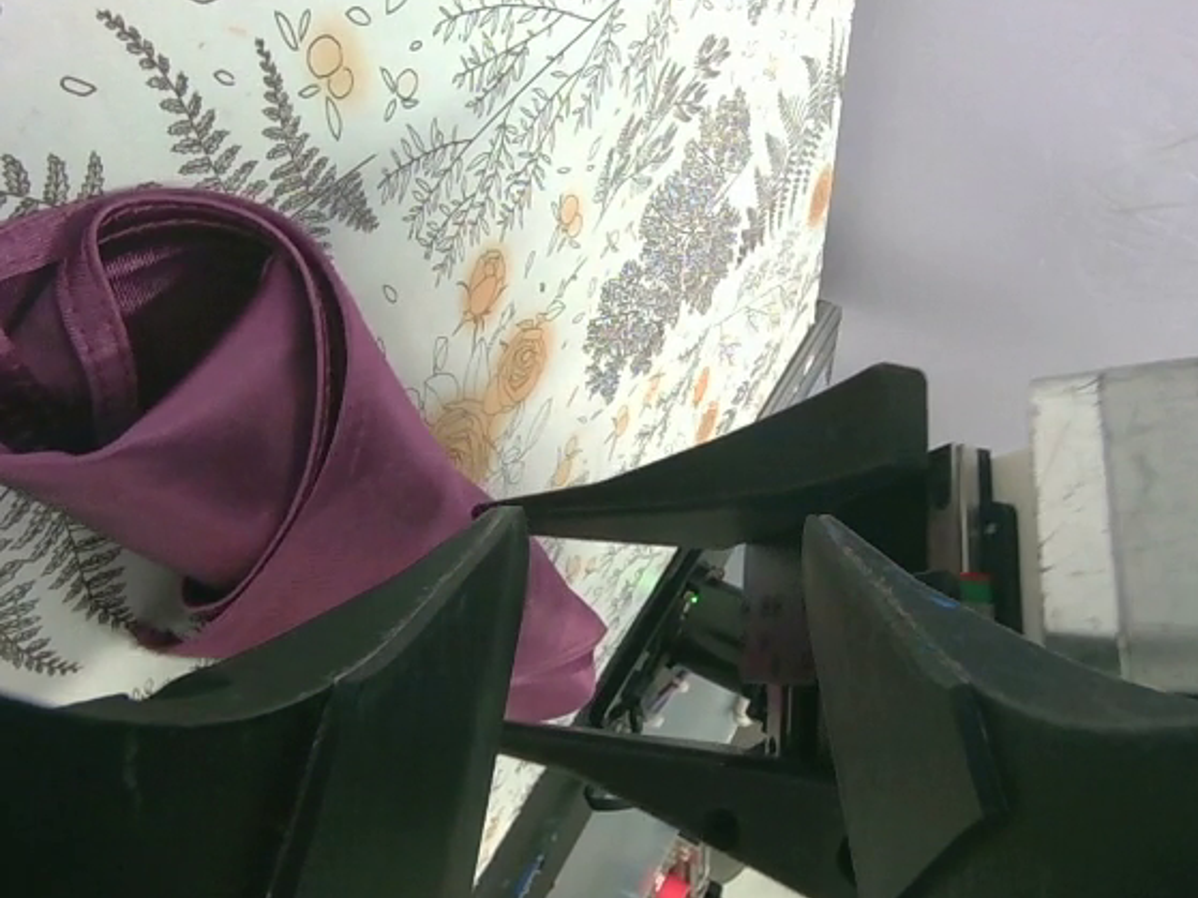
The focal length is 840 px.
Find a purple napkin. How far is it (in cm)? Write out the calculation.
Location: (202, 397)
Edges: (46, 502), (350, 298)
Size in pixels = √((350 − 46)² + (502 − 298)²) = 366 px
True size ≈ 5.8 cm
Depth = focal length × true size ÷ size in pixels = 840 × 5.8 ÷ 366 = 13.3 cm
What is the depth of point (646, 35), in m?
0.275
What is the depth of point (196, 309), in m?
0.148
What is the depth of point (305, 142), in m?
0.168
